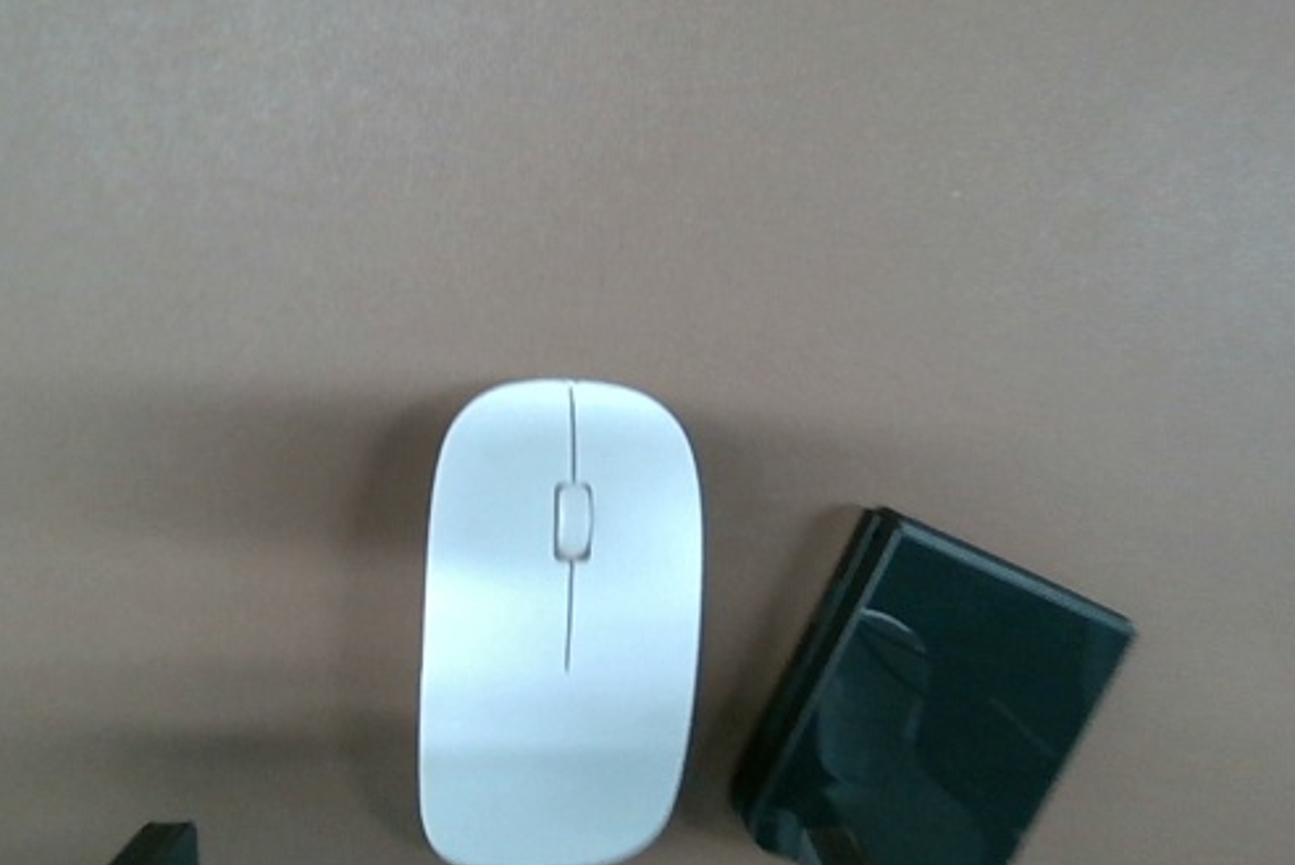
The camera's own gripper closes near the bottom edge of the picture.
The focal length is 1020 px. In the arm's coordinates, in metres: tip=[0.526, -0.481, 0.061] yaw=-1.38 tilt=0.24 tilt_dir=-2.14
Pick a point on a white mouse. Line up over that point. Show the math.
White mouse: at (563, 627)
Where the gripper would land: (472, 701)
Offset right in the image ≈ 0.020 m
Offset up in the image ≈ 0.015 m
Image right, in the arm's axes = (cos(yaw), sin(yaw)) = (cos(-1.38), sin(-1.38)) = (0.190, -0.982)
Image up, in the arm's axes = (-sin(yaw), cos(yaw)) = (0.982, 0.190)
Move = offset right × image right + offset up × image up = 0.020 × (0.190, -0.982) + 0.015 × (0.982, 0.190) = (0.019, -0.017) m
New position = tip + move = (0.526, -0.481) + (0.019, -0.017) = (0.545, -0.498) m
Distance to move = √(0.019² + (-0.017)²) = 0.025 m
Lined up already (within 0.02 m)? 0.025 ≥ 0.02, so no
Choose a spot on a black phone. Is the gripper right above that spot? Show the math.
Black phone: at (931, 705)
Where the gripper would land: (472, 701)
Offset right in the image ≈ 0.109 m
Offset up in the image ≈ -0.016 m
Image right, in the arm's axes = (cos(yaw), sin(yaw)) = (cos(-1.38), sin(-1.38)) = (0.190, -0.982)
Image up, in the arm's axes = (-sin(yaw), cos(yaw)) = (0.982, 0.190)
Move = offset right × image right + offset up × image up = 0.109 × (0.190, -0.982) + (-0.016) × (0.982, 0.190) = (0.005, -0.110) m
New position = tip + move = (0.526, -0.481) + (0.005, -0.110) = (0.531, -0.591) m
Distance to move = √(0.005² + (-0.110)²) = 0.110 m
Lined up (within 0.02 m)? 0.110 ≥ 0.02, so no
